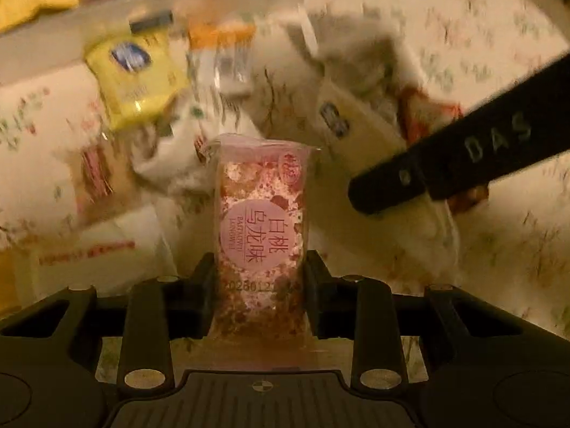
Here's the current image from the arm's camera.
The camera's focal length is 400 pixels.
Prompt: With depth measured from the camera, does `depth(the pink snack packet seen at (261, 221)) > depth(the yellow packet seen at (135, 70))` hold? Format: JSON
Response: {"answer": "no"}

Prompt: If I pad the canvas so the yellow packet seen at (135, 70) ends up centred, which side needs the extra padding, left or right? Format: JSON
Response: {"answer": "left"}

Prompt: Suppose the image is a map with north at the bottom. Is the pink snack packet seen at (261, 221) north of the yellow packet seen at (135, 70)? Format: JSON
Response: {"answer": "yes"}

Prompt: Panning which way, right or left, would bring the yellow packet seen at (135, 70) through the centre of the view before it exits? Format: JSON
Response: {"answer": "left"}

